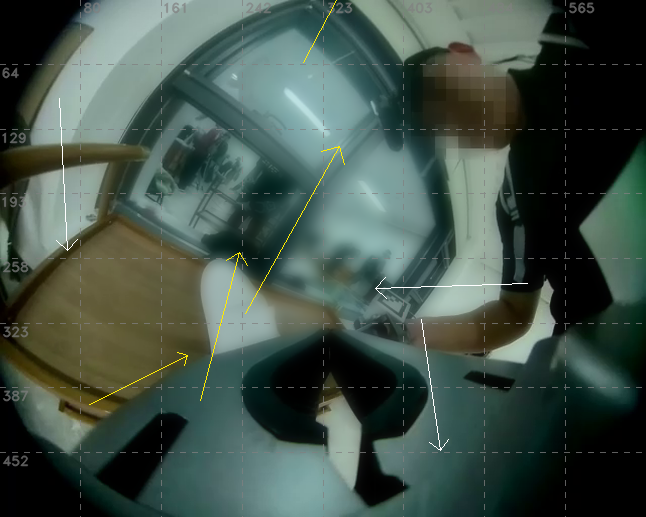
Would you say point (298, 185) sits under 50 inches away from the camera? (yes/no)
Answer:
yes
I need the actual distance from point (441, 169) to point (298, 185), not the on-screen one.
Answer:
approximately 54.5 inches
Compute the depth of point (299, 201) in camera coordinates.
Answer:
approximately 31.0 inches
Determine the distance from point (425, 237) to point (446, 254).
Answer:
approximately 19.8 inches
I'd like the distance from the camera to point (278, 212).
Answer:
approximately 32.8 inches
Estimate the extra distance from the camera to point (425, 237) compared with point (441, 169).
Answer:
approximately 32.3 inches
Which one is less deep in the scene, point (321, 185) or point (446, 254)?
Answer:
point (321, 185)
